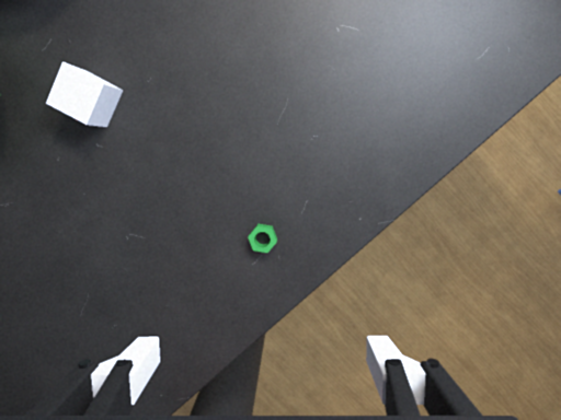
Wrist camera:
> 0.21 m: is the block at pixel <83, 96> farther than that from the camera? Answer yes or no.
yes
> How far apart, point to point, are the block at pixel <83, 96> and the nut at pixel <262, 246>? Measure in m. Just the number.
0.217
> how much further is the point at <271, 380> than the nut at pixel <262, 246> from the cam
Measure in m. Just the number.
0.940
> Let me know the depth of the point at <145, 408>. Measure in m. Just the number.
0.439
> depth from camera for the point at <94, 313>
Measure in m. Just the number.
0.422
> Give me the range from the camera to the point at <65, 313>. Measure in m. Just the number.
0.424
